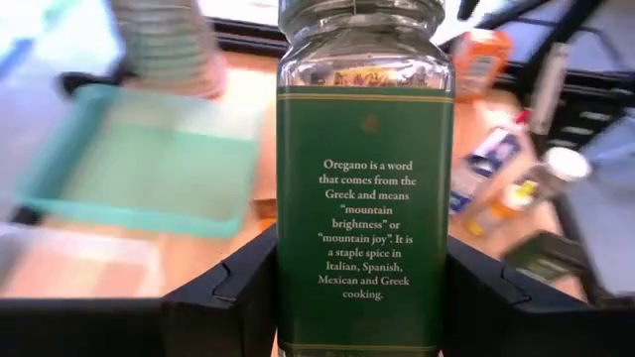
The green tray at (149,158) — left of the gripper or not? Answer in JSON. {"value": true}
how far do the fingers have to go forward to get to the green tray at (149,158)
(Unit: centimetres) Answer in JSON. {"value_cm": 35.5}
